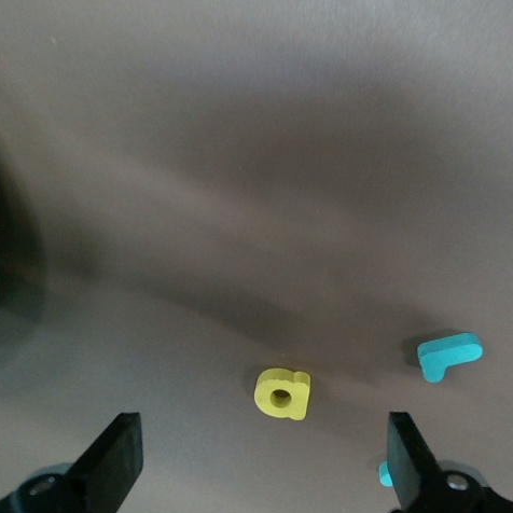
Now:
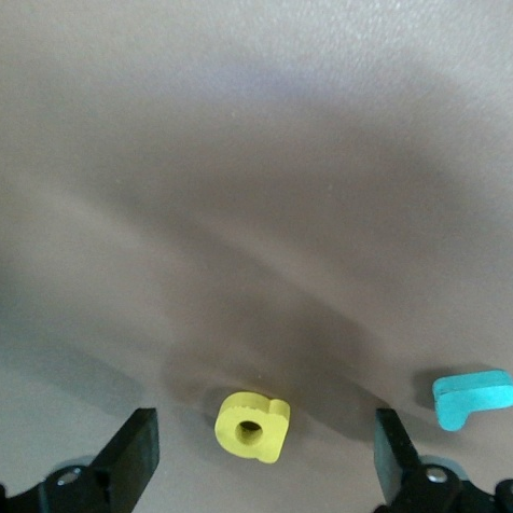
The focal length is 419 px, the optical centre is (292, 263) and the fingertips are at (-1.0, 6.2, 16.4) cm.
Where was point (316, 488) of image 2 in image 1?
[337, 435]
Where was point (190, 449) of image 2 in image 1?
[237, 415]
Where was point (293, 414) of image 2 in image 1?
[313, 380]
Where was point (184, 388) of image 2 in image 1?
[227, 369]
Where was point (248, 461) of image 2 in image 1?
[282, 420]
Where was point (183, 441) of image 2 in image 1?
[231, 409]
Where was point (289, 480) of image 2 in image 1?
[315, 430]
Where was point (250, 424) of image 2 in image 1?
[280, 392]
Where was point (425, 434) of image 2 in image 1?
[414, 387]
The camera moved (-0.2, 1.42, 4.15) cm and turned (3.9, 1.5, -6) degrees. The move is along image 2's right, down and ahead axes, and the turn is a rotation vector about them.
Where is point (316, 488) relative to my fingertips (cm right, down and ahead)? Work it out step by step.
Match in image 1: (337, 435)
Lens distortion: small
Without the rotation = (337, 435) rotated by (-3.9, -1.5, 6) degrees = (307, 472)
Shift in y = 472 − 488 = -16 px
Pixels from centre = 472 − 263 = 209 px
Depth = (focal length × move down − pixels from centre × move ahead) ÷ shift = (419 × 1.42 − 209 × 4.15) ÷ (-16) = (594.98 − 867.35) ÷ (-16) = -272.37 ÷ (-16) = 17.0 cm
Right of the camera = (x − centre x) × depth ÷ focal length = (316 − 292) × 17.0 ÷ 419 = 1.0 cm
Down from the camera = (y − centre y) × depth ÷ focal length = (488 − 263) × 17.0 ÷ 419 = 9.1 cm
From the fingertips = (right, down, depth) − fingertips = (1.0, 9.1, 17.0) − (-1.0, 6.2, 16.4) = (2.0, 2.9, 0.6) cm
Between the fingers? no
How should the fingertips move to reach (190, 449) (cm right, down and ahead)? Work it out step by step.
Match in image 1: (237, 415)
Lens distortion: small
Without the rotation = (237, 415) rotated by (-3.9, -1.5, 6) degrees = (207, 441)
Shift in x = 207 − 190 = 17 px
Pixels from centre = 207 − 292 = -85 px
Depth = (focal length × move right − pixels from centre × move ahead) ÷ shift = (419 × (-0.2) − (-85) × 4.15) ÷ 17 = (-83.8 − (-352.75)) ÷ 17 = 268.95 ÷ 17 = 15.8 cm
Right of the camera = (x − centre x) × depth ÷ focal length = (190 − 292) × 15.8 ÷ 419 = -3.8 cm
Down from the camera = (y − centre y) × depth ÷ focal length = (449 − 263) × 15.8 ÷ 419 = 7.0 cm
From the fingertips = (right, down, depth) − fingertips = (-3.8, 7.0, 15.8) − (-1.0, 6.2, 16.4) = (-2.8, 0.8, -0.6) cm
Between the fingers? maybe
